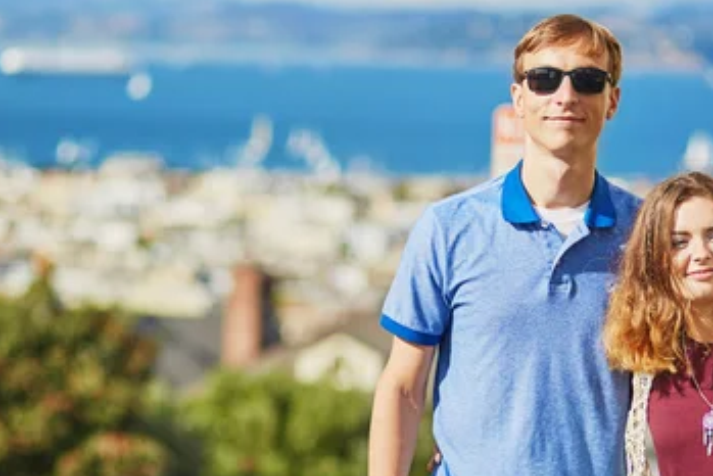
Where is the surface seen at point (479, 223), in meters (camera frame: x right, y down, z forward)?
(0.25, -0.03, 4.57)

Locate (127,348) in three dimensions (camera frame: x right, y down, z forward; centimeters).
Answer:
(-270, 130, 2664)

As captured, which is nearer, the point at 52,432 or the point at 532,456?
the point at 532,456

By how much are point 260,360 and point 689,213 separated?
62.2 m

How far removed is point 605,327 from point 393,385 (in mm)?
497

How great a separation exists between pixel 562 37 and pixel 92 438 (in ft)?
72.2

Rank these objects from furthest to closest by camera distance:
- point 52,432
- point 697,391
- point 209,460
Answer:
point 209,460 > point 52,432 > point 697,391

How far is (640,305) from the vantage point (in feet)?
14.0

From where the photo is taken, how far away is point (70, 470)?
1017 inches

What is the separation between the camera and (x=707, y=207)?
436 centimetres

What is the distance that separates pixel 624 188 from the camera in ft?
15.7

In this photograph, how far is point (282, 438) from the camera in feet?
132

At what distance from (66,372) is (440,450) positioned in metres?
21.6

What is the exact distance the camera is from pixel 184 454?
96.1 feet

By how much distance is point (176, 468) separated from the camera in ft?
93.5

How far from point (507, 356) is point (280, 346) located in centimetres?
6605

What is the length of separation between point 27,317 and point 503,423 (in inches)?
861

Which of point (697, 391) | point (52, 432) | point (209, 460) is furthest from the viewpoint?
point (209, 460)

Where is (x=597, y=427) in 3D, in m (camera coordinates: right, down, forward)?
(0.47, 0.37, 4.42)

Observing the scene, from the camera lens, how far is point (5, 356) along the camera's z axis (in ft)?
84.3

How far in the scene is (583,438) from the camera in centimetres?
442

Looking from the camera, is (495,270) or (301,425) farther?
(301,425)

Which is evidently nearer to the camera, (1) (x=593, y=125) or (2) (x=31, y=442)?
(1) (x=593, y=125)
